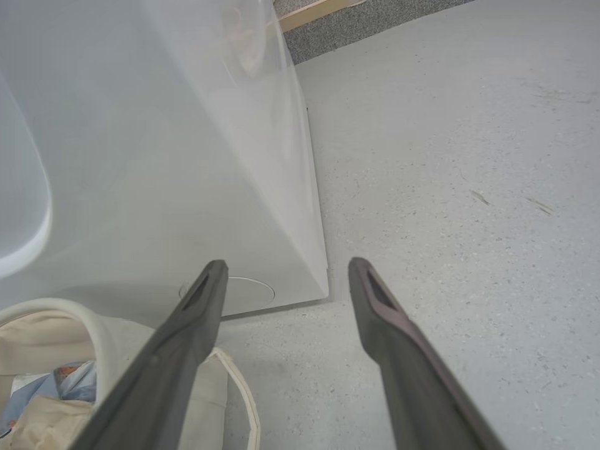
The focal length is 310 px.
Judging by eye, the spot at pixel (420,217) is 43 cm from the camera.
The washing machine near (170,157) sits 19 cm from the camera.
The distance from the camera to the spot at pixel (230,350) is 41 cm.
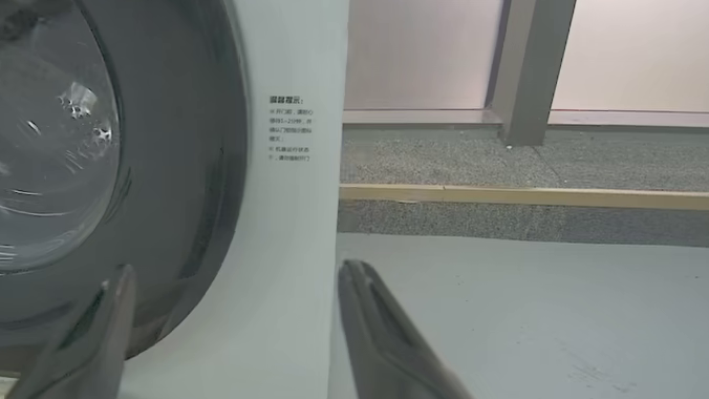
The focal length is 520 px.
Judging by eye, the spot at pixel (194,265) is 35 cm from the camera.
The spot at pixel (475,68) sits 133 cm from the camera.
The distance from the camera to the spot at pixel (365,114) is 132 cm.
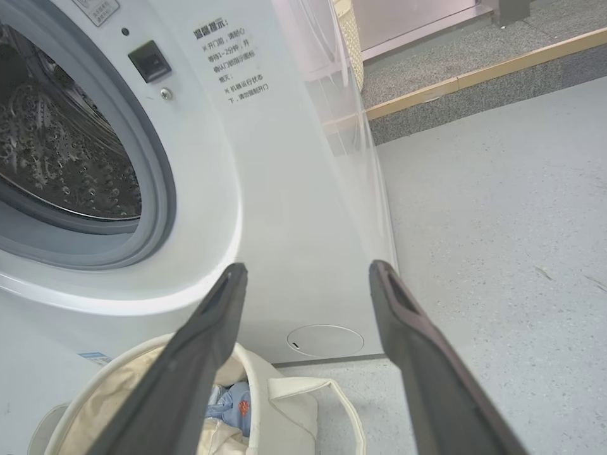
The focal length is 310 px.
Judging by eye, the raised wooden-edged step near (506,66) is 71 cm from the camera.
The spot at pixel (22,49) sits 52 cm from the camera.
The distance from the camera to the spot at pixel (561,34) is 69 cm.
